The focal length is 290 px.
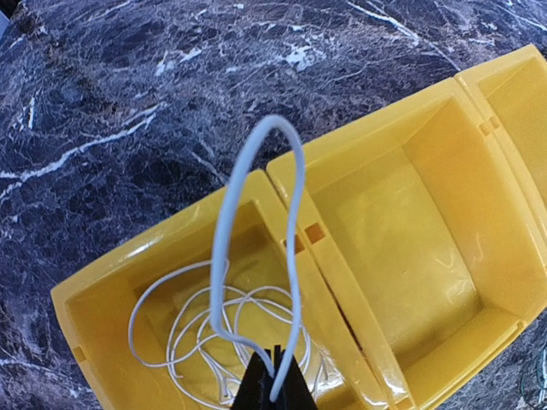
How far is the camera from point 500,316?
5.92 inches

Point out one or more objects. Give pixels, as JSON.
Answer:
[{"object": "white cable", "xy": [224, 226]}]

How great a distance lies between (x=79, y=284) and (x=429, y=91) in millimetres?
195

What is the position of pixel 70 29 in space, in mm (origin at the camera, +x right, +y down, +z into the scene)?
(-225, -203, 242)

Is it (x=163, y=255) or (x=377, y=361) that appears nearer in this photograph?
(x=377, y=361)

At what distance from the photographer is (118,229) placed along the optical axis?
0.20 meters

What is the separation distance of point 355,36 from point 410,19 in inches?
2.97

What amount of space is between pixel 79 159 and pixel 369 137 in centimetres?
22.0

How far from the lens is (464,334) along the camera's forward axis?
16.3cm

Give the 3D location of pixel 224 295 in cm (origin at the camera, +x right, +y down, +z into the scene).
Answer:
(-2.7, 5.7, 18.0)

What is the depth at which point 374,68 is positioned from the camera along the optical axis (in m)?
0.22

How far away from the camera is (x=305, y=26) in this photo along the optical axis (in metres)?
0.23

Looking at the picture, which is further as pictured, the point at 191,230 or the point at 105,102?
the point at 105,102

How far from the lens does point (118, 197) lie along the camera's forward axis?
0.20 metres

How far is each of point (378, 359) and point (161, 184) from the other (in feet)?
0.58

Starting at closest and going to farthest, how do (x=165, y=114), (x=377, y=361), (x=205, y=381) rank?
(x=377, y=361) → (x=205, y=381) → (x=165, y=114)

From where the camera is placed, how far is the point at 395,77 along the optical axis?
216 mm

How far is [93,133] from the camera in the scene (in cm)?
21.3
